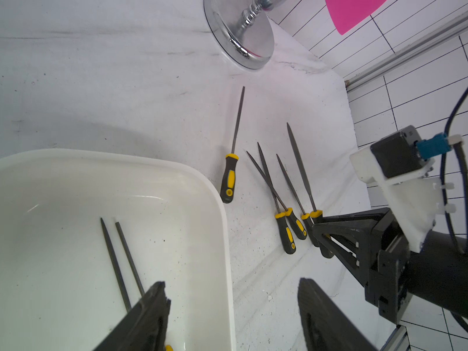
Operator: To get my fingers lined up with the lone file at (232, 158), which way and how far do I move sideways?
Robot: Right: 1.0 cm.
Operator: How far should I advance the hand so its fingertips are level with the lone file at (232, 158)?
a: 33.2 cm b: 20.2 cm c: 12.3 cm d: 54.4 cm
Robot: b: 20.2 cm
